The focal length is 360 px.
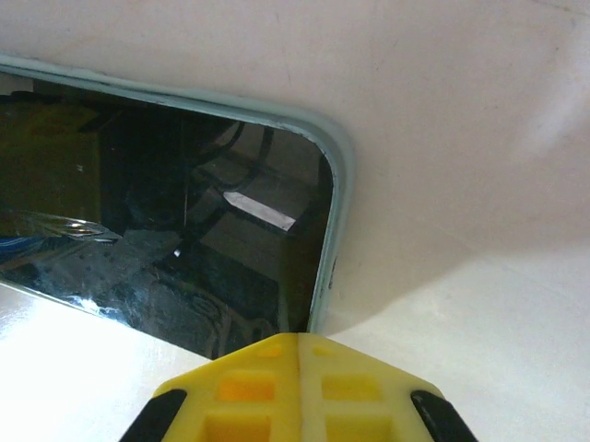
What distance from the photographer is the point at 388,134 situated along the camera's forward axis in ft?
0.251

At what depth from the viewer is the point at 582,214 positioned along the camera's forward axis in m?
0.073

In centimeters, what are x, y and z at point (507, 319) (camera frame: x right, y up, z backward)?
(5.1, -2.4, -8.6)

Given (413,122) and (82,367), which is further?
(82,367)

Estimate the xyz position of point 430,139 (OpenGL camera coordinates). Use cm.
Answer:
(2.9, 1.7, -7.5)

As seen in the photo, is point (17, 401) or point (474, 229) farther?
point (17, 401)

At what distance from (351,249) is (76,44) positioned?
83mm

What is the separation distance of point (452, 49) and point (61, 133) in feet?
0.285

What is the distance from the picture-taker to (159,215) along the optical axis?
3.57 inches

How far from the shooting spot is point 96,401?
144mm

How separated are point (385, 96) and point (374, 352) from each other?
6.7 cm

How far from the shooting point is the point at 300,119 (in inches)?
3.08

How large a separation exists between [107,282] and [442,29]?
10.5 cm

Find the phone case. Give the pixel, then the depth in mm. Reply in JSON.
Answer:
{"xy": [340, 175], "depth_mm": 80}

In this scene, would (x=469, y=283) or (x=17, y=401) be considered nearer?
(x=469, y=283)

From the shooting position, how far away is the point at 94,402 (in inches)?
5.69

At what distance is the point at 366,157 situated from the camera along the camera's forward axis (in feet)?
0.261

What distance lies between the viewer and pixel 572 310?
81mm
